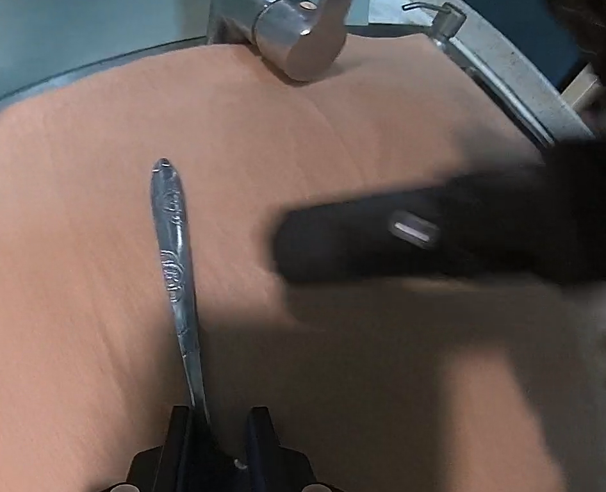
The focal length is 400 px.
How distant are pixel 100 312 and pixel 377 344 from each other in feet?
0.33

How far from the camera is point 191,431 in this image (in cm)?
9.6

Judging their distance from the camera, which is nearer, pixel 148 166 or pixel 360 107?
pixel 148 166

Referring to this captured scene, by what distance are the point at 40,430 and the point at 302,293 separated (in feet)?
0.34

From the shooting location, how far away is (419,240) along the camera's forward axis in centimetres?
7.1

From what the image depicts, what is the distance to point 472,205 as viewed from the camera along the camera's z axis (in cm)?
6.4

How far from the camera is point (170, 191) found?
0.480 ft

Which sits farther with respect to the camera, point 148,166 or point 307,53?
point 307,53

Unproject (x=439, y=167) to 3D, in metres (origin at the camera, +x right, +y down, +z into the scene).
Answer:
(0.076, -0.045, 0.208)

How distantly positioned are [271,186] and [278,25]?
0.09 metres

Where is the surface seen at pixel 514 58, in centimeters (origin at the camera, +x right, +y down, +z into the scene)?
(26.1, -23.0, 38.5)

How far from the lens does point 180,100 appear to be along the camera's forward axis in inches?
7.00

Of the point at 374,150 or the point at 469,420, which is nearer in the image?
the point at 469,420

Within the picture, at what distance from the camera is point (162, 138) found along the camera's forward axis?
0.16 metres

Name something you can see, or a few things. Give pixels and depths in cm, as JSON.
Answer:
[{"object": "spoon", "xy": [179, 270], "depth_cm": 13.1}]

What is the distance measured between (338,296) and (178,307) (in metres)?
0.06

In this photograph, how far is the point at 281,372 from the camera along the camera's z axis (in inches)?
5.03

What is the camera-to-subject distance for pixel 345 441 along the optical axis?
0.12 metres
